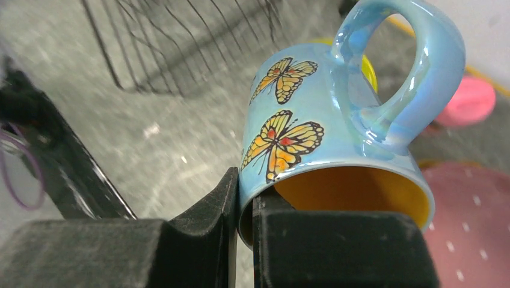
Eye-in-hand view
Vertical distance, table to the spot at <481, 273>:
3.1 cm.
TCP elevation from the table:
24.6 cm.
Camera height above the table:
39.0 cm.
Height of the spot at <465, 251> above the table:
2.9 cm.
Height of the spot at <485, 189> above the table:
2.7 cm.
